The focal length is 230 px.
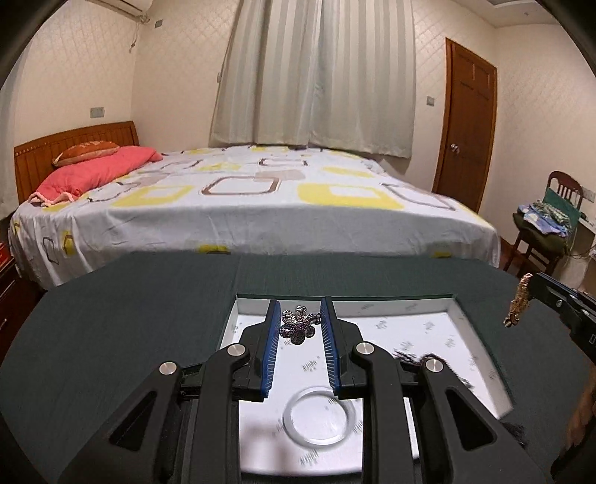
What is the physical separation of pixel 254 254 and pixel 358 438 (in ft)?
1.282

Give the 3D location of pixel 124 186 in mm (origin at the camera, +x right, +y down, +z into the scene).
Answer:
(-700, -247, 680)

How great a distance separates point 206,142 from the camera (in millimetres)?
1641

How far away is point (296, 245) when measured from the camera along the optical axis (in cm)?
48.9

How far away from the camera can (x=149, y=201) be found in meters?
0.505

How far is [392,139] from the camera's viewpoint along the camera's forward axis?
163.7cm

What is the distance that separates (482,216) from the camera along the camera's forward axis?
79.48 inches

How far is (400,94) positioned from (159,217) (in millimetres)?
1949

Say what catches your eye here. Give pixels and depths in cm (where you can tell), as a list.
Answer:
- dark round table (111, 335)
- bed (260, 197): 52.6 cm
- silver flower brooch (298, 325)
- pale bangle (320, 417)
- tray (469, 328): 24.2 cm

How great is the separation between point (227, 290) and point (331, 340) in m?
0.299

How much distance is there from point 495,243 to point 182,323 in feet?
2.731

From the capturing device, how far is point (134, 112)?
138.7cm

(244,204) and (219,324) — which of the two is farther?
(244,204)

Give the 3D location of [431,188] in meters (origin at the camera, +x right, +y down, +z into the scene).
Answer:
(1.298, -0.590, 1.933)

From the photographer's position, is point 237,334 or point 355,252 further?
point 355,252

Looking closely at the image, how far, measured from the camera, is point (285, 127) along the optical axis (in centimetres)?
156.9

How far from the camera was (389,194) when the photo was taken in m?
0.614

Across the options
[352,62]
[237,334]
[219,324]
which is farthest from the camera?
[352,62]
